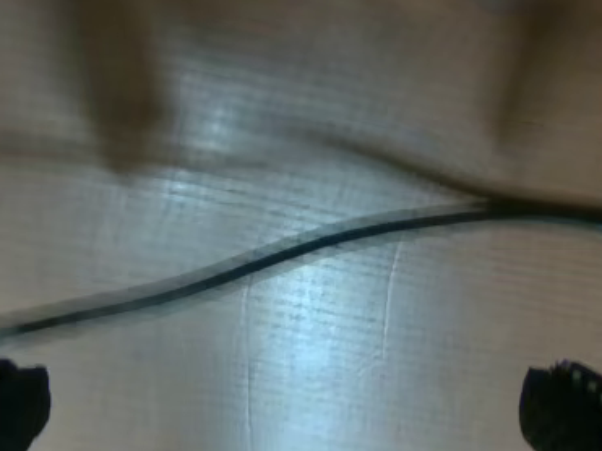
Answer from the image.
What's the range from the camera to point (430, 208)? 13.0 cm
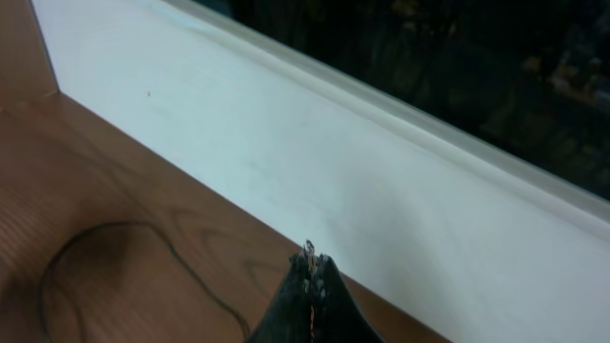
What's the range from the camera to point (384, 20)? 59.5 cm
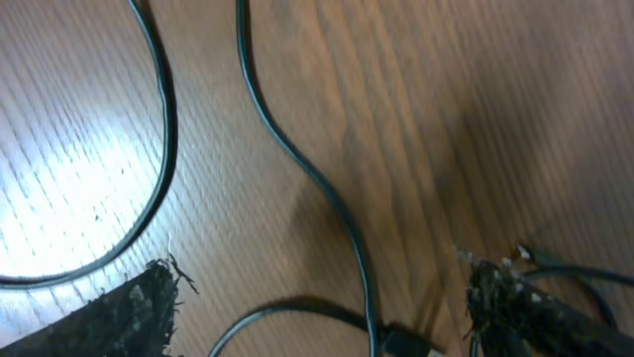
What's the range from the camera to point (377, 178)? 18.1 cm
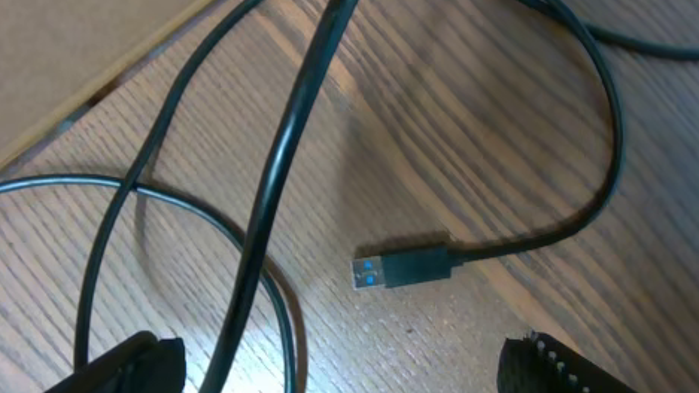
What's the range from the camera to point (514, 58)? 21.3 cm
